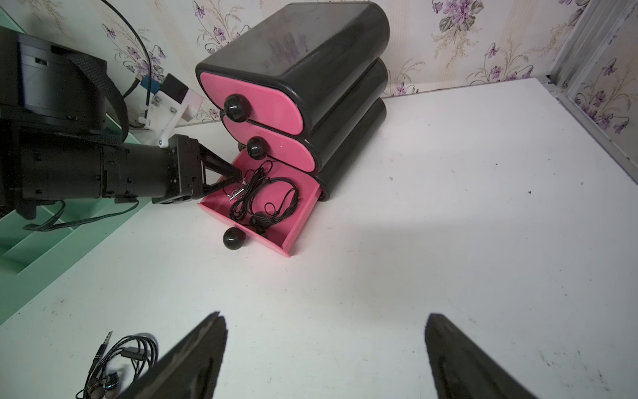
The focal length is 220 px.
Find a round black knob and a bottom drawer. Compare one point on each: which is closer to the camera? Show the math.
Round black knob: pixel (238, 110), depth ~ 25.8 cm
Bottom drawer: pixel (216, 206), depth ~ 37.1 cm
Comparison: 25.8 < 37.1
Closer: round black knob
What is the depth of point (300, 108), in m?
0.218
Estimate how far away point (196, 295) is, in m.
0.307
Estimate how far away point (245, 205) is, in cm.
35.8
